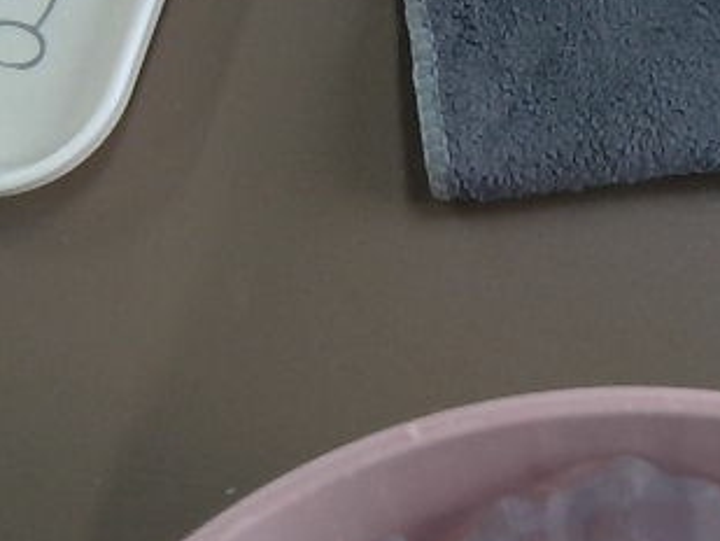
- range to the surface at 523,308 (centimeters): 24.7
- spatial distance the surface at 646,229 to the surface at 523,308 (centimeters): 3.4
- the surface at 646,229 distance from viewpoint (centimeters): 24.6
